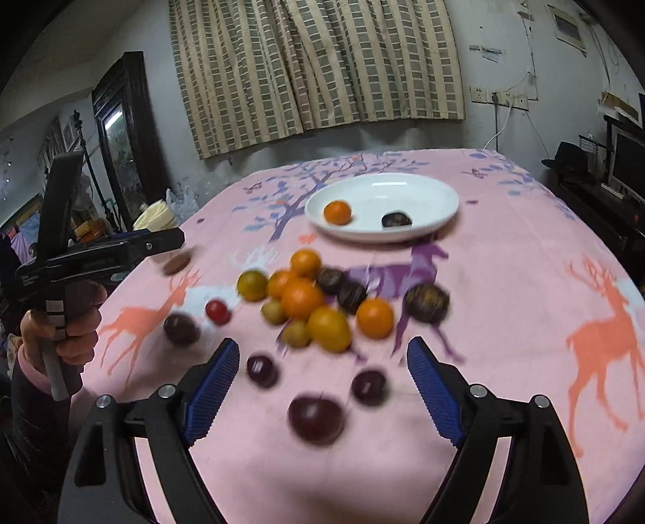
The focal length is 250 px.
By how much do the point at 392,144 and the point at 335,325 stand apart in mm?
1154

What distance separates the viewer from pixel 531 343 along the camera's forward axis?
159 millimetres

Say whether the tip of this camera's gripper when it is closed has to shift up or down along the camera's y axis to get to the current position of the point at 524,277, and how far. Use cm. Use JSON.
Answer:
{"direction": "up", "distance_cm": 3.3}

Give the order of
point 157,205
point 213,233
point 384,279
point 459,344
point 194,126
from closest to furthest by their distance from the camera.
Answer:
point 459,344
point 384,279
point 157,205
point 213,233
point 194,126

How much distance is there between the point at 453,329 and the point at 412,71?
1.044 metres

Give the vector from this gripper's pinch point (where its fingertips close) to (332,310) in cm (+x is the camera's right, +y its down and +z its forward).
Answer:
(0.6, -0.6, 8.2)

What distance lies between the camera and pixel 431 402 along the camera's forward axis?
8.1 cm

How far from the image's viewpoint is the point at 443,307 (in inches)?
8.11

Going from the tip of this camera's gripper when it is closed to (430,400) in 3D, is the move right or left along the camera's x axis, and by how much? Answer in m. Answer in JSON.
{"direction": "right", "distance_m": 0.041}

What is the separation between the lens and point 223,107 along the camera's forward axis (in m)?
1.025

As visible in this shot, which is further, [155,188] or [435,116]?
[155,188]

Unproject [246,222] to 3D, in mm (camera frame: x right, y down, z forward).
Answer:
(-160, -109, 490)

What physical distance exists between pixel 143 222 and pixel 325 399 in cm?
40.2

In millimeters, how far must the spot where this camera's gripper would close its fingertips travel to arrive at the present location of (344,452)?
89

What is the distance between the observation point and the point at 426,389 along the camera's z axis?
87mm

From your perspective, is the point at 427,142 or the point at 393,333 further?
the point at 427,142

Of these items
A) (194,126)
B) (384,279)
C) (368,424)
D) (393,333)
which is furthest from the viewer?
(194,126)

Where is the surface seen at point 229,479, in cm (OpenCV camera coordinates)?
(-7.1, 15.3, 12.8)

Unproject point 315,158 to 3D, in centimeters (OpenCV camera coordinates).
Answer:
(-4.7, -61.3, 120.8)

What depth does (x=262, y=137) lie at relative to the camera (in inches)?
41.78

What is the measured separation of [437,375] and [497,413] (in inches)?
1.14

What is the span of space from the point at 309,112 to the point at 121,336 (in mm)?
1101

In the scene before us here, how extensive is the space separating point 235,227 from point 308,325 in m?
0.347

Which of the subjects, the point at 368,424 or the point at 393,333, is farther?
the point at 393,333

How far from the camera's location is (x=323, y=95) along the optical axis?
0.913 metres

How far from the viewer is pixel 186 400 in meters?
0.066

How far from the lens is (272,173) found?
77.7cm
